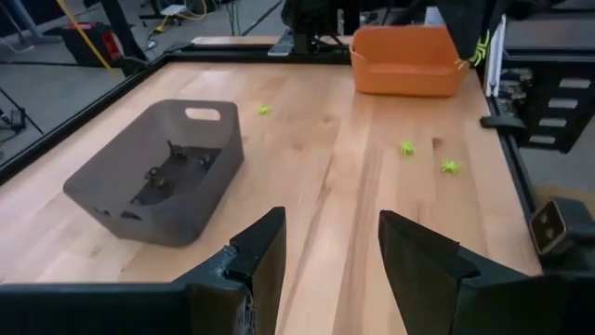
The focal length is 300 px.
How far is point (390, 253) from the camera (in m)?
0.089
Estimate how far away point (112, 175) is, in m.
0.376
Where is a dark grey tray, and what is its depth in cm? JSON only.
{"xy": [153, 207], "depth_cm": 28.8}
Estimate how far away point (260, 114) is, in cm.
54.7
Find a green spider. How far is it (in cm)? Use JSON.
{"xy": [451, 167], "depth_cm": 39.6}
